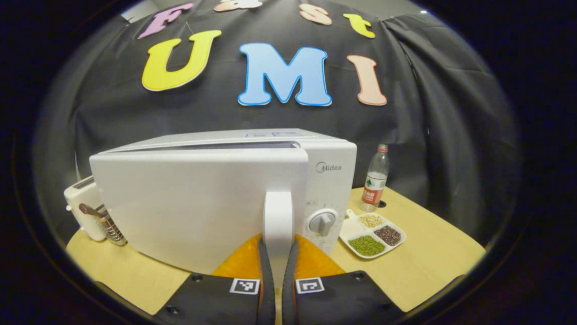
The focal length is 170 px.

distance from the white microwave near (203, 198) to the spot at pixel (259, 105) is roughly 0.471 meters
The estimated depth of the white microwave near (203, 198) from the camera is 0.140 meters.
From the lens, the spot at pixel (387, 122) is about 0.645 meters away.
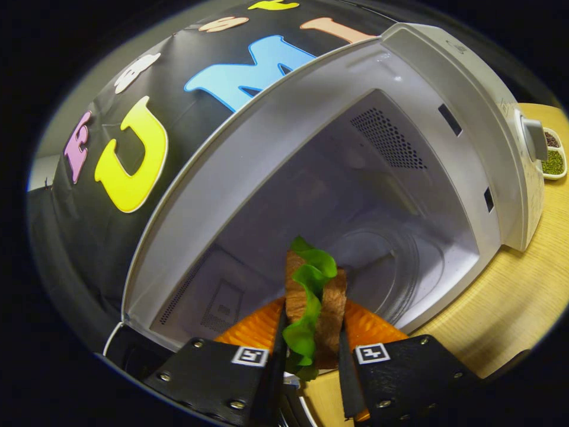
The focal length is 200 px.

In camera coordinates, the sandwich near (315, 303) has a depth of 0.096 meters.
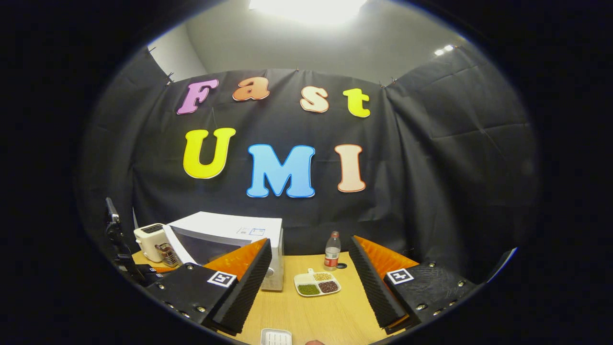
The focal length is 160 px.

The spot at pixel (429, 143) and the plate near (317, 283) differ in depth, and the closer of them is the plate near (317, 283).
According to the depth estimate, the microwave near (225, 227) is 0.451 meters from the camera.
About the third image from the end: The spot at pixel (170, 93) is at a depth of 0.428 meters.
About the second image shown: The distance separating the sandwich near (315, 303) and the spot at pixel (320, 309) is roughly 0.007 meters.
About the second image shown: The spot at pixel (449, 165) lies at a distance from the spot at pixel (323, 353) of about 0.148 meters.
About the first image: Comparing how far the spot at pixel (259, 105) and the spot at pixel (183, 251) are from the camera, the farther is the spot at pixel (259, 105).
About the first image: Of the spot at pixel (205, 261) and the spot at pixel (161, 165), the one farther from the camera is the spot at pixel (205, 261).
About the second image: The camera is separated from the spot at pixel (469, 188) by 0.084 meters.
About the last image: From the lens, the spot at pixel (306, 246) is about 0.759 meters away.
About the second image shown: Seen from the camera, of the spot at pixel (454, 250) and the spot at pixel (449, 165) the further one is the spot at pixel (454, 250).
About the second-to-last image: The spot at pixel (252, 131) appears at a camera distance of 0.069 meters.
